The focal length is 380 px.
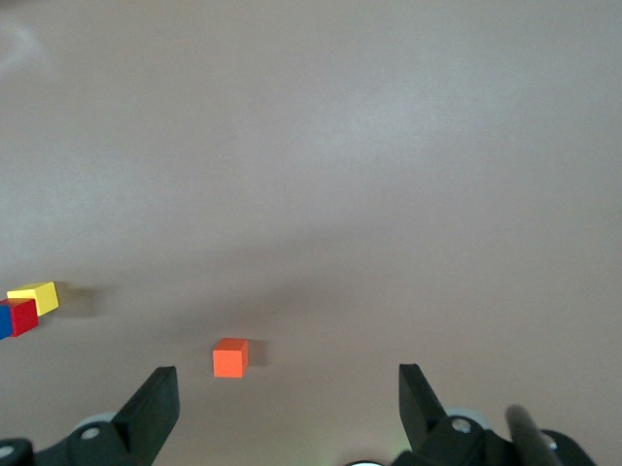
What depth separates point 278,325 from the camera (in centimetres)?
67.9

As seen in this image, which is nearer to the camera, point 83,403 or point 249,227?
point 249,227

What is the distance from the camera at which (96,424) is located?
10.7 cm

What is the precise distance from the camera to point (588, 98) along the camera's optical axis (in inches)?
23.40

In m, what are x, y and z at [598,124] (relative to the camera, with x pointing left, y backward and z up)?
(-0.459, -0.600, 0.177)

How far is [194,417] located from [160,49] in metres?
0.667

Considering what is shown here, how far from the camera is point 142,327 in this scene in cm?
69.2

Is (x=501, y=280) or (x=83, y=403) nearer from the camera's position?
(x=501, y=280)

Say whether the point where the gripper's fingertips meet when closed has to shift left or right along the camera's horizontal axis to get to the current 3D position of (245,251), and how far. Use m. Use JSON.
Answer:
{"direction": "left", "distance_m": 0.108}

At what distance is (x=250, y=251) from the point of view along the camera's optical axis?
2.168ft

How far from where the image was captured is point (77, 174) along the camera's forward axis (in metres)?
0.653

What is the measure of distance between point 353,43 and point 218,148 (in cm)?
27.8

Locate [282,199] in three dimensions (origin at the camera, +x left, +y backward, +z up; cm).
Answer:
(5.3, -64.4, 6.0)

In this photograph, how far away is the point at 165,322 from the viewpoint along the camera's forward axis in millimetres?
689

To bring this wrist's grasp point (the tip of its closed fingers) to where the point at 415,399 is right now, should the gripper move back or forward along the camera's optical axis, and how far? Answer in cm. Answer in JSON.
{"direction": "back", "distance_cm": 3.9}

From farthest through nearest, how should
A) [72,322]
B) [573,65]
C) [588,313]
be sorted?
[72,322] → [588,313] → [573,65]

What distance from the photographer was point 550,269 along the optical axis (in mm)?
640

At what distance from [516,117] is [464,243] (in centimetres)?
21.9

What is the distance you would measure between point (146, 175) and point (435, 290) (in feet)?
1.777

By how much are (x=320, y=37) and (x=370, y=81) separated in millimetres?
107

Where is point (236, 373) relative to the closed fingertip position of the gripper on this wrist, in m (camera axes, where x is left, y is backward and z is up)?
(0.121, -0.481, -0.179)

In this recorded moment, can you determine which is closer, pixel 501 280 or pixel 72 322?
pixel 501 280

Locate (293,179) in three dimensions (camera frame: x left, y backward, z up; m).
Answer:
(0.034, -0.638, 0.094)

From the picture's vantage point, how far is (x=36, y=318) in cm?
64.0

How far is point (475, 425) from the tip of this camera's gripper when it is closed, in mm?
83

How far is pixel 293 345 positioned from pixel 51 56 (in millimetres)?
644

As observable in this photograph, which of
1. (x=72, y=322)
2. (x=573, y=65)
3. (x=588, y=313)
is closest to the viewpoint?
(x=573, y=65)
